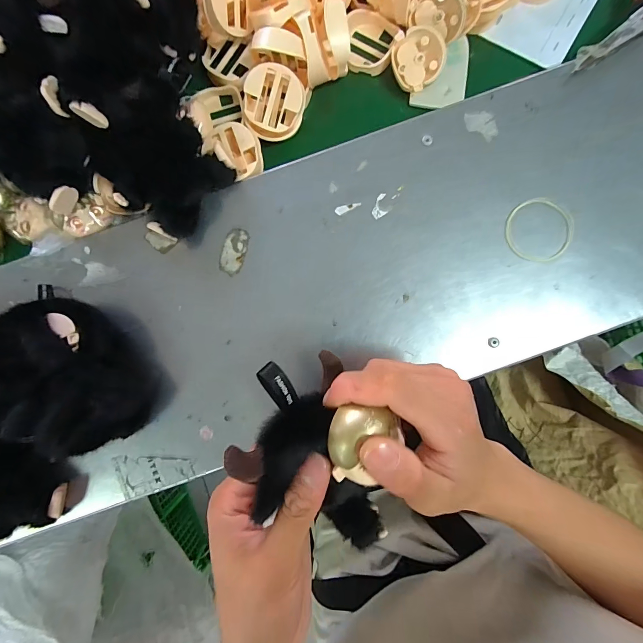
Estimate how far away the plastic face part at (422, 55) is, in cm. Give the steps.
Endpoints: (418, 25), (418, 92)
Real size ≈ 6.2 cm
Size in pixels = 92 − 25 = 67 px
Focal length ≈ 340 px
Depth = focal length × real size / size in pixels = 340 × 6.2 / 67 = 31.5 cm
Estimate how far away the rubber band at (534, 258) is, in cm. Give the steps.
Endpoints: (504, 230), (574, 230)
Real size ≈ 6.2 cm
Size in pixels = 574 − 504 = 70 px
Depth = focal length × real size / size in pixels = 340 × 6.2 / 70 = 30.1 cm
